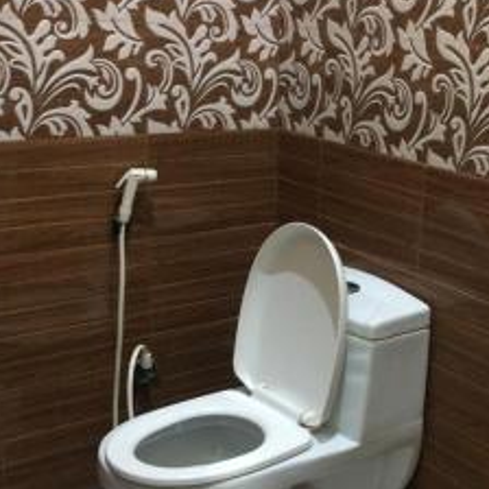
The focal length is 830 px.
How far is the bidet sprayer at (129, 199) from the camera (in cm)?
201.4
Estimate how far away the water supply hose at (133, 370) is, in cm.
215.0
